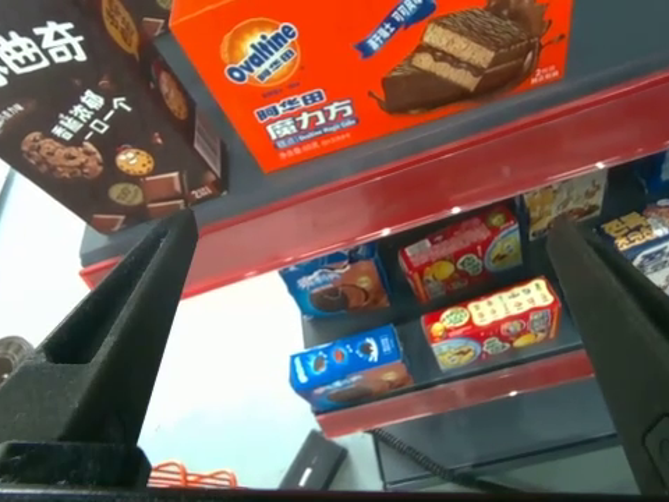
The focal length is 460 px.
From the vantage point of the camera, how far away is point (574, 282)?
0.11 meters

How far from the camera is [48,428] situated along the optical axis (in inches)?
2.67

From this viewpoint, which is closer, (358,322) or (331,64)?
(331,64)

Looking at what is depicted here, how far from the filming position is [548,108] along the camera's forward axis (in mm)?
218

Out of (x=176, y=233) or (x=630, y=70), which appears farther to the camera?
(x=630, y=70)

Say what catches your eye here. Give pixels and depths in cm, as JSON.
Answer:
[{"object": "orange box", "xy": [378, 70], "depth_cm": 20.4}, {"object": "brown cookie box", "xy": [57, 112], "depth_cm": 19.1}]

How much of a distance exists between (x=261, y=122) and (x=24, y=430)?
6.90 inches

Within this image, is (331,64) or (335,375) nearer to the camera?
(331,64)

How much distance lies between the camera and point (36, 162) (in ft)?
0.69

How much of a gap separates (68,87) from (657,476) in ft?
0.72

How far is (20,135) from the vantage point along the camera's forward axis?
0.654ft

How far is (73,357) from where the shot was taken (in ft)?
0.27

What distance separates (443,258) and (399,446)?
0.40 meters

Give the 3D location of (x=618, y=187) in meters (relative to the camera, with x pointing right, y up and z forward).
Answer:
(0.336, 0.075, 0.539)

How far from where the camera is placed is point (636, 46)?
0.21m

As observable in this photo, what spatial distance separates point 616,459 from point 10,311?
1674 mm

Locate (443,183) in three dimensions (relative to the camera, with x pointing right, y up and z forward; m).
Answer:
(0.054, 0.033, 0.227)

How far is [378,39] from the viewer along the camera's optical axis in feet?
0.63
